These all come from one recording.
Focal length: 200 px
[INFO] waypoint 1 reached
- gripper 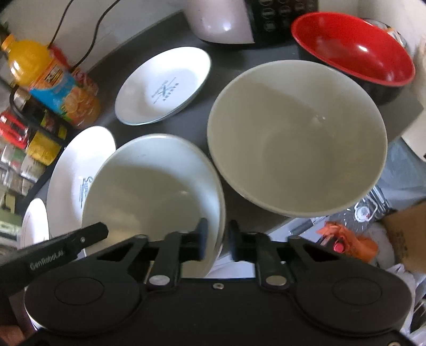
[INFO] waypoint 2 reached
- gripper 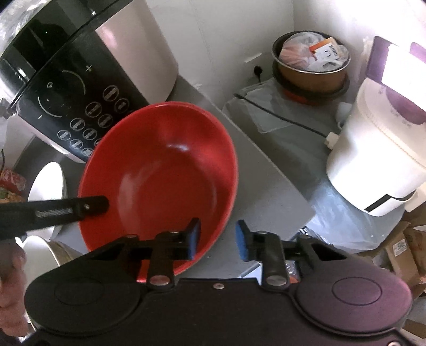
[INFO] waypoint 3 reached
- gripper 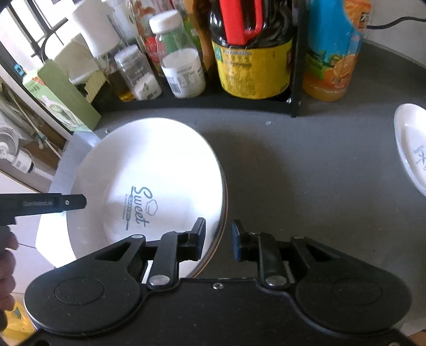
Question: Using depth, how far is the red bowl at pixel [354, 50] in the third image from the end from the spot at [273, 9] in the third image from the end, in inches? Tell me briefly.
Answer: About 5.4 inches apart.

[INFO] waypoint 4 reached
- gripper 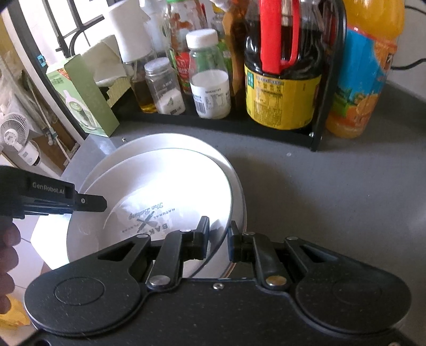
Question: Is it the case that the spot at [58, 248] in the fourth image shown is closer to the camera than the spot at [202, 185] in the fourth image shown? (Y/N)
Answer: N

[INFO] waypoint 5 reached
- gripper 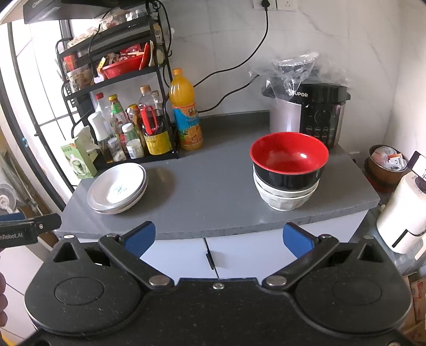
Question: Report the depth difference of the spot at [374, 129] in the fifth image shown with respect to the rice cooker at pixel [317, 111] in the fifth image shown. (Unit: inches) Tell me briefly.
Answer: I'd say 14.6 inches.

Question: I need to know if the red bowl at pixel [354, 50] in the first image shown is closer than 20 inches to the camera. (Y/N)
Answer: Y

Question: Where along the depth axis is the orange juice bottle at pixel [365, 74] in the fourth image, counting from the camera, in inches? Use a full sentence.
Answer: The camera is 6.5 inches from the orange juice bottle at pixel [365, 74] in the fourth image.

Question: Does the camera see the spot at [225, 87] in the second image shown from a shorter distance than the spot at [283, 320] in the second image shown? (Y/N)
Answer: N

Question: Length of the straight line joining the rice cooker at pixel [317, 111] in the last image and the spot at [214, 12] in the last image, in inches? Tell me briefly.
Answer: 20.0 inches

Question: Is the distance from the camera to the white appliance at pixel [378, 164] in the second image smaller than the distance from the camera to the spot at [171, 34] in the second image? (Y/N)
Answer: Y

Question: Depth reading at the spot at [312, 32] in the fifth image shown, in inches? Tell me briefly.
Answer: I'd estimate 22.6 inches.

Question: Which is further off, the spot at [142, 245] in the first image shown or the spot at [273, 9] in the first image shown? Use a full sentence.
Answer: The spot at [273, 9] in the first image shown sits farther back.

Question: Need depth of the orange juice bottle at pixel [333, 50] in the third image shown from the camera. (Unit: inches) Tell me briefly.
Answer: Roughly 6.8 inches from the viewpoint.

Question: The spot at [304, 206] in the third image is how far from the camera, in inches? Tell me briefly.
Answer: I'd estimate 8.1 inches.

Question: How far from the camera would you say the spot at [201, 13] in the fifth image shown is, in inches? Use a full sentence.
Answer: The camera is 21.4 inches from the spot at [201, 13] in the fifth image shown.

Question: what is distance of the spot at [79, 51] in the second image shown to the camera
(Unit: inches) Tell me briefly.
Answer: Its depth is about 4.9 inches.

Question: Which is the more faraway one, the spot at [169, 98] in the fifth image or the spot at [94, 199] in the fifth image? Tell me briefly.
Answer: Looks like the spot at [169, 98] in the fifth image.

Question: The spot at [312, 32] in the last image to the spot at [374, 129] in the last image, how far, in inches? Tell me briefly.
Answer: roughly 26.6 inches

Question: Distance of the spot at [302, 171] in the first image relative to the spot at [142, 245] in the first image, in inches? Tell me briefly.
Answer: Straight line: 6.5 inches.

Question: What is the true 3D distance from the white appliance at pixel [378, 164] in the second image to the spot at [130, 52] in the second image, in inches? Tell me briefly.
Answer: They're about 15.4 inches apart.

